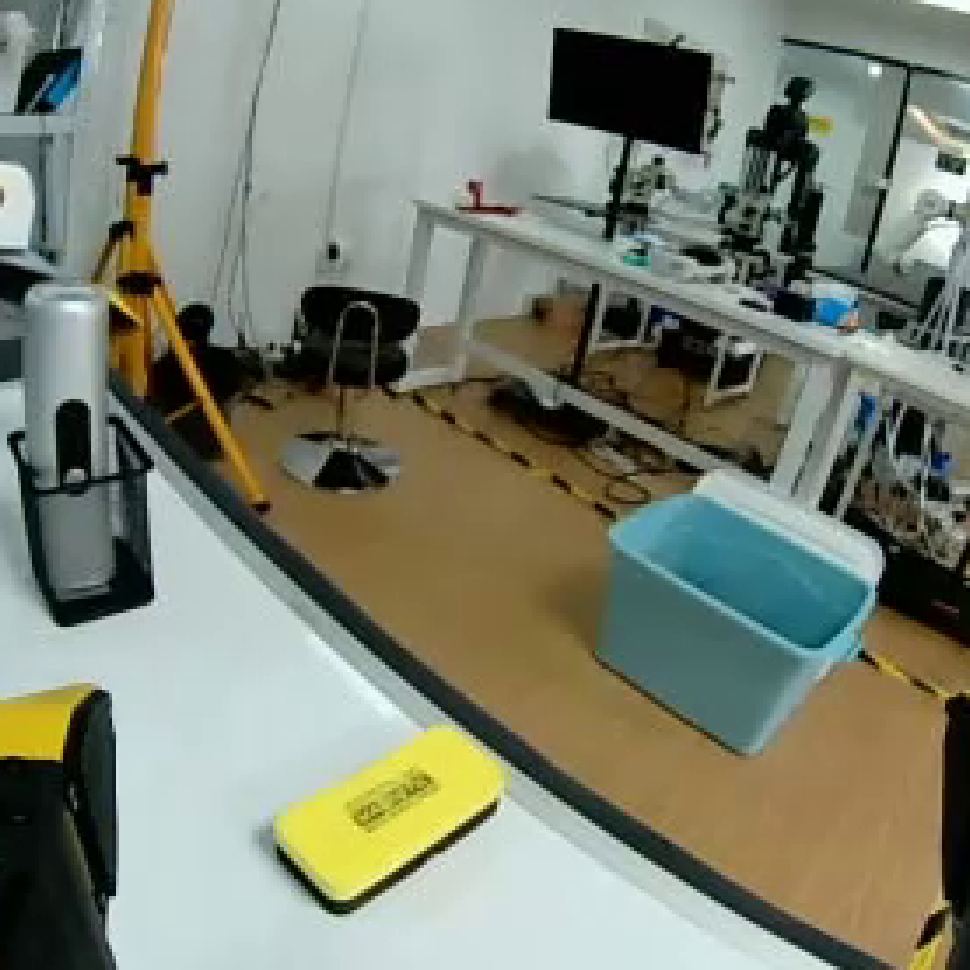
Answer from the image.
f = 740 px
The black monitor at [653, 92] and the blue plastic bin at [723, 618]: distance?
Approx. 1755 mm
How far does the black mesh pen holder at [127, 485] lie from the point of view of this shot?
Approx. 378 mm
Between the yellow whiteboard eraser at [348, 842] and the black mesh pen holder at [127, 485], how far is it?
Approx. 236 mm
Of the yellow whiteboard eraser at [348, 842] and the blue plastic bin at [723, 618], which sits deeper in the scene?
The blue plastic bin
